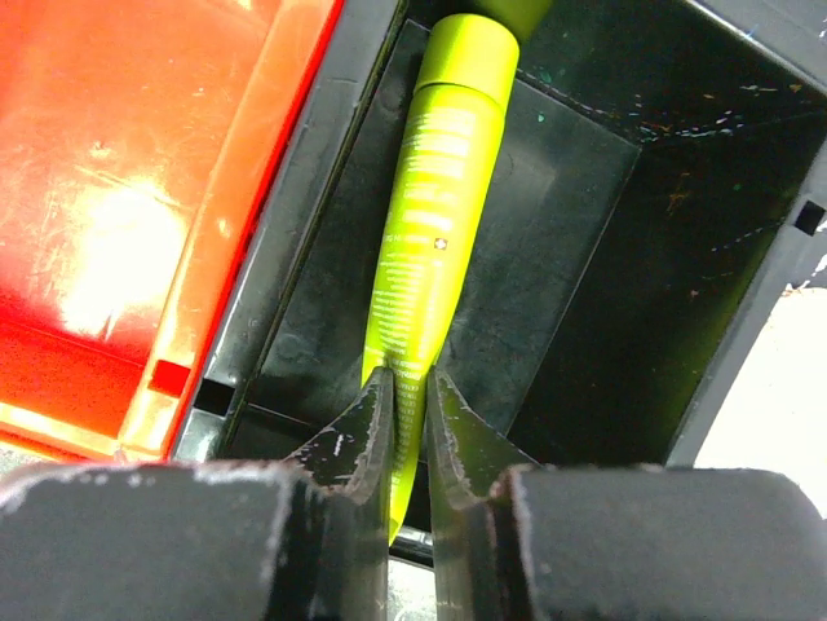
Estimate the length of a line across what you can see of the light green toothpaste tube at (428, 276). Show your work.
Actual size ≈ 2.3 cm
Edges: (379, 264), (461, 285)
Apparent size = √((461 − 379)² + (285 − 264)²) = 85 px
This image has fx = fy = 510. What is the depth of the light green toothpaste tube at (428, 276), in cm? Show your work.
Distance = focal length × actual size ÷ apparent size = 510 × 2.3 ÷ 85 = 13.8 cm
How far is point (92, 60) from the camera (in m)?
0.155
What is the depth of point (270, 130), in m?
0.095
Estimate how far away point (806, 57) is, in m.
0.111
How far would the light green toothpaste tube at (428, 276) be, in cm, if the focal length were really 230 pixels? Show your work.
Distance = focal length × actual size ÷ apparent size = 230 × 2.3 ÷ 85 = 6.2 cm
